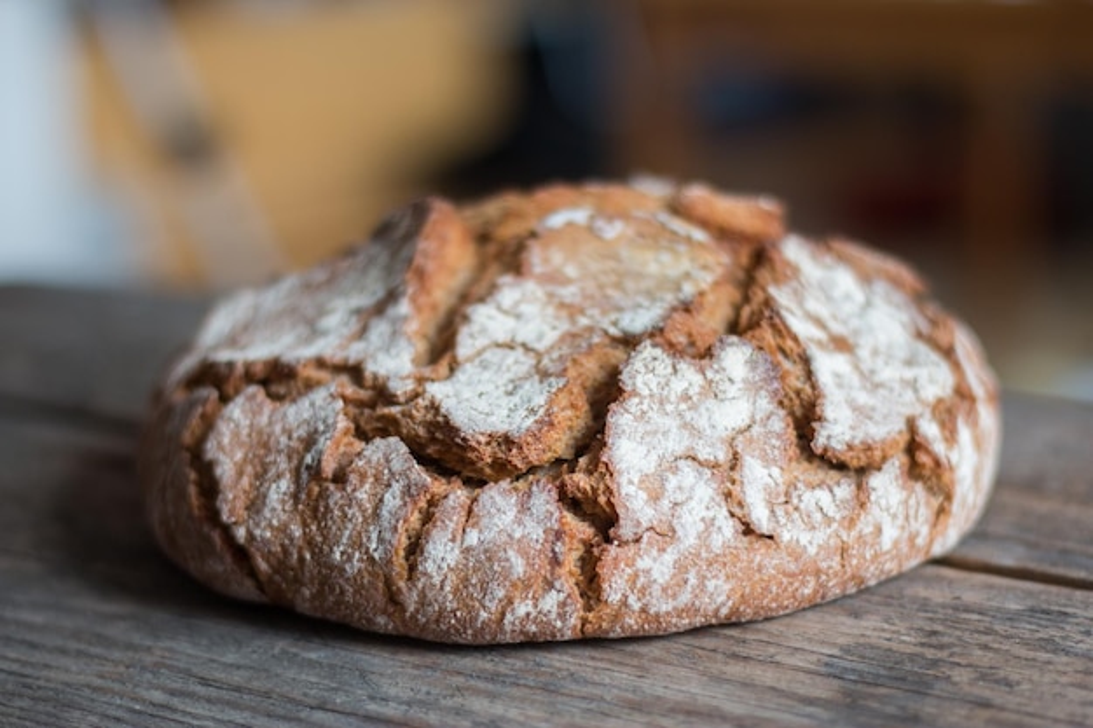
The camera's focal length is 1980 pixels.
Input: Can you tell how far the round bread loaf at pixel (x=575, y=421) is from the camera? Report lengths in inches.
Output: 20.8
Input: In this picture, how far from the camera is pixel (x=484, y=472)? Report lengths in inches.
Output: 20.6
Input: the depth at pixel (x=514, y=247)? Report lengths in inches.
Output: 22.8
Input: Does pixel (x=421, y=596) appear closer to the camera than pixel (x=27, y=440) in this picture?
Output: yes
